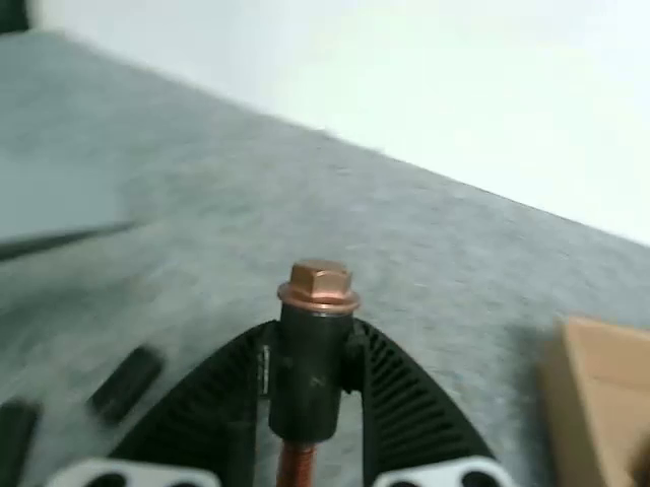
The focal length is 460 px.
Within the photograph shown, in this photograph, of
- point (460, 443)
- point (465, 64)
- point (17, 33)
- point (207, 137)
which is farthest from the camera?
point (17, 33)

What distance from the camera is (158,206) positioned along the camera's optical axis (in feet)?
1.147

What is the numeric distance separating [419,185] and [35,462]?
35.6 cm

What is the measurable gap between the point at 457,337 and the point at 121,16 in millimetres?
550

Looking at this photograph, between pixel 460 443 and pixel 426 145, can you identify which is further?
pixel 426 145

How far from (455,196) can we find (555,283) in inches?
4.93

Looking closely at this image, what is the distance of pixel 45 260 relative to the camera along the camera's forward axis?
0.286 m

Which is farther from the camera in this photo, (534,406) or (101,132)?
(101,132)

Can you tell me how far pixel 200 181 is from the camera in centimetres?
38.7

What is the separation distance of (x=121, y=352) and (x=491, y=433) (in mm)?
196

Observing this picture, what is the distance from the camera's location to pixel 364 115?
1.554 ft

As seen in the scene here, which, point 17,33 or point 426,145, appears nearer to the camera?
point 426,145

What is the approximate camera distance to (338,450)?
0.706ft

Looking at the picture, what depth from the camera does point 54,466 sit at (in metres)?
0.192

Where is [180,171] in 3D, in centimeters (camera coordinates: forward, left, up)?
(39.4, 13.5, 6.2)

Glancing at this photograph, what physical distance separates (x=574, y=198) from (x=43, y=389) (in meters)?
0.425

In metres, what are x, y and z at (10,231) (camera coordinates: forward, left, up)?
(0.113, 0.080, 0.003)

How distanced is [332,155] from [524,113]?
181mm

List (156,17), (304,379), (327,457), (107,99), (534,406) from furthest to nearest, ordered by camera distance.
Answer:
(156,17), (107,99), (534,406), (327,457), (304,379)

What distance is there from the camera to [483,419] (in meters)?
0.241

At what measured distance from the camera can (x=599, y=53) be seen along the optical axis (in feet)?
1.187

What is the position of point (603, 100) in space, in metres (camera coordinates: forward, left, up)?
(0.376, -0.218, 0.117)

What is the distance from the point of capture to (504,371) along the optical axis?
269 mm
